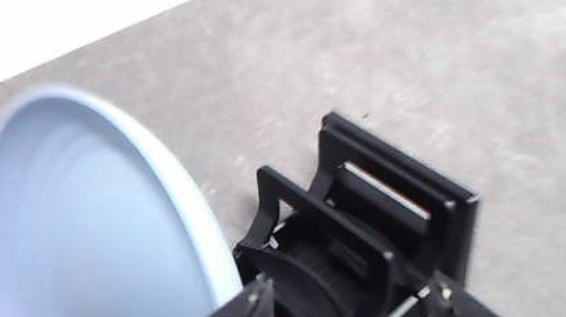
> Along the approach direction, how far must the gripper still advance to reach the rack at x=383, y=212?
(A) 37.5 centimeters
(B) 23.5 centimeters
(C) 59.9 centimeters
(B) 23.5 centimeters
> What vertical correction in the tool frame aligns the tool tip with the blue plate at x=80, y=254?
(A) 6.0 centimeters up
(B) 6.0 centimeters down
(B) 6.0 centimeters down
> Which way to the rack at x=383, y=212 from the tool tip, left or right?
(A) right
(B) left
(A) right
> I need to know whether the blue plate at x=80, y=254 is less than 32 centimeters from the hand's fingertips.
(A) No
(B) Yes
(B) Yes
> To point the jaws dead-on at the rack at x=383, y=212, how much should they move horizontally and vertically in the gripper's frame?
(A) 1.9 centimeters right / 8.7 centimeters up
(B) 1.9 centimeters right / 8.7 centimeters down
(B) 1.9 centimeters right / 8.7 centimeters down
